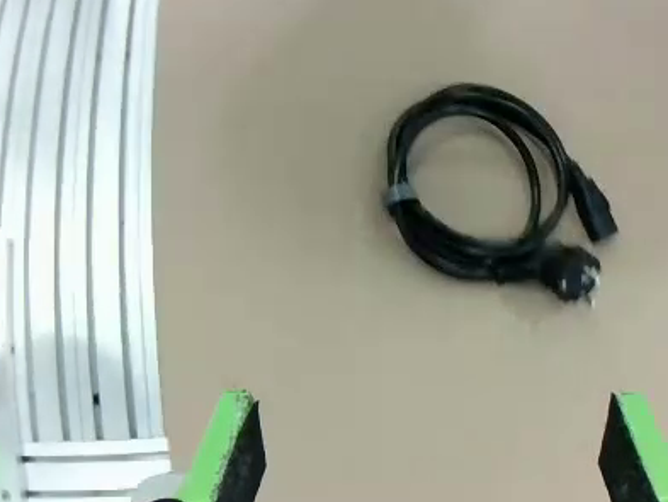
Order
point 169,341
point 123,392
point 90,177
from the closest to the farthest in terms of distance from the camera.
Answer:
point 169,341 < point 123,392 < point 90,177

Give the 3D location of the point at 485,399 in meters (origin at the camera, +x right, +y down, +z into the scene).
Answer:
(0.095, 0.095, 0.375)

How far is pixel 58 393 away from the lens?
0.475 metres

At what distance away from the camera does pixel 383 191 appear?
398mm

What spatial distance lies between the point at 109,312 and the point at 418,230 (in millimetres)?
277

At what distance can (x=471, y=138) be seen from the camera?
41.7 centimetres

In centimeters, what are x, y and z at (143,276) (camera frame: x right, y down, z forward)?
(-16.2, 2.1, 50.4)

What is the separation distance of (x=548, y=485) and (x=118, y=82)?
0.500 meters

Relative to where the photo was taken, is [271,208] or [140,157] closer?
[271,208]

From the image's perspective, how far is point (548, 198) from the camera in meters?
0.413

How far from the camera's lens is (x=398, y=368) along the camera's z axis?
1.223 feet

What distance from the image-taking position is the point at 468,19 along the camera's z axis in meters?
0.442

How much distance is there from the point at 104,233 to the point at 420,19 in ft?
1.037

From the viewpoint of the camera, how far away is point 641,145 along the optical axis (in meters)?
0.438

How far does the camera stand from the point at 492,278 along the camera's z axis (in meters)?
0.391

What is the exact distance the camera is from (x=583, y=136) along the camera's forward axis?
0.431 metres

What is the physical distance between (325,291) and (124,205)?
236mm

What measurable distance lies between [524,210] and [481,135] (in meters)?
0.061

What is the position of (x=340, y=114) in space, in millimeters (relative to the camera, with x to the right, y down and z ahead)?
(4, -92, 407)

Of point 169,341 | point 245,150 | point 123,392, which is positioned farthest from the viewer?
point 123,392

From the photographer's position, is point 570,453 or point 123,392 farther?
point 123,392

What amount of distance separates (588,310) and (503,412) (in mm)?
96

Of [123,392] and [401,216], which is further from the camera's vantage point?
[123,392]
